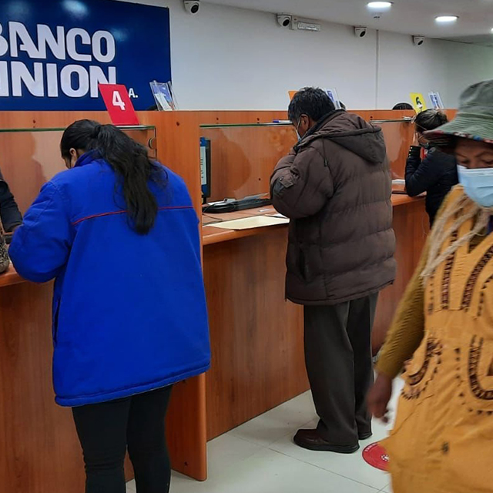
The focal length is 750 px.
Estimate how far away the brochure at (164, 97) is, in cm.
529.9
